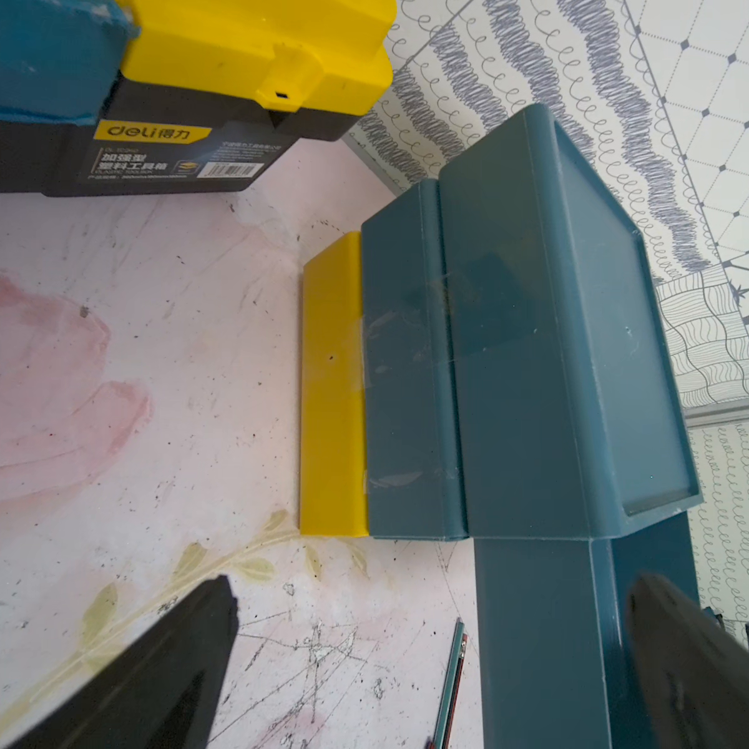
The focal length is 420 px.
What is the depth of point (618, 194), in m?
0.488
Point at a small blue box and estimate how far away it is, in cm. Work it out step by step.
Location: (575, 448)
Endpoints: (543, 106), (586, 538)
Apparent size = √((586 - 543)² + (538 - 106)²) = 434 px
Real size ≈ 19.6 cm
Distance from the camera = focal length × real size / apparent size = 420 × 19.6 / 434 = 19.0 cm
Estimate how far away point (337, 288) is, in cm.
30.6
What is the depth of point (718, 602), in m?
0.719
